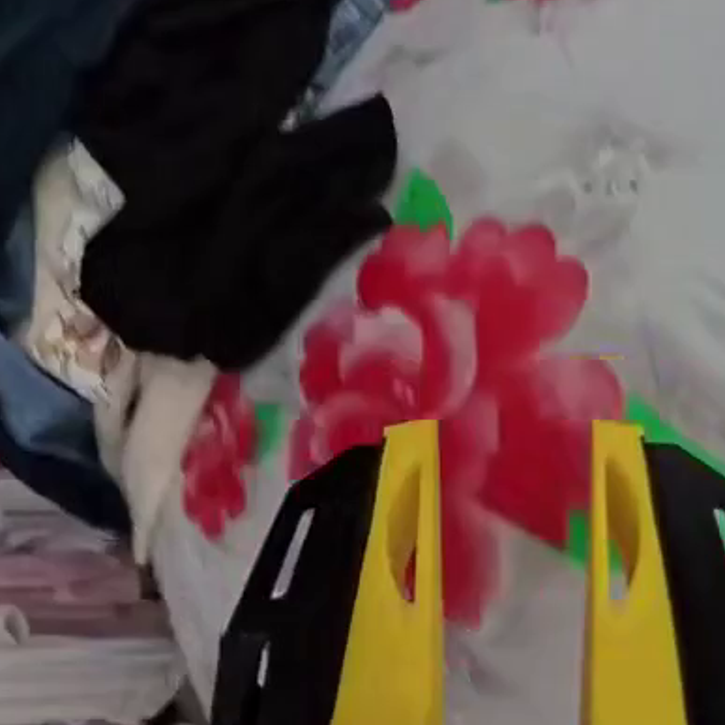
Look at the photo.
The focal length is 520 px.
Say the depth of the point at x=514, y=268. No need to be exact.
22 centimetres
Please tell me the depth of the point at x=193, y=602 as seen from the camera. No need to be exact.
39 centimetres
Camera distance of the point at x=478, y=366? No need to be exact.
22 centimetres
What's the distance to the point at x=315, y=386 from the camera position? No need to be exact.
30 centimetres
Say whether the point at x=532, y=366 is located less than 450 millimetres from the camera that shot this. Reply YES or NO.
YES
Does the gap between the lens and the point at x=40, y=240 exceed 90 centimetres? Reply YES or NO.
NO
